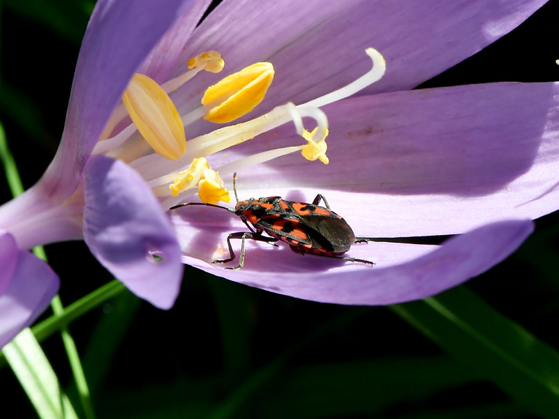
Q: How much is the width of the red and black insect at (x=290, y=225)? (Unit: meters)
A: 0.006 m
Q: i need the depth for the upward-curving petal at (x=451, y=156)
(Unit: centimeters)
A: 15.4 cm
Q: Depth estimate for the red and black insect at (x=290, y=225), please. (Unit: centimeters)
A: 14.7 cm
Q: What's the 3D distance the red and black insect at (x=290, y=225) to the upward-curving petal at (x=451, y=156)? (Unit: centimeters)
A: 2.4 cm
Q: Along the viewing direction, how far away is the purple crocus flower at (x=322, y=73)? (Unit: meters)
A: 0.159 m
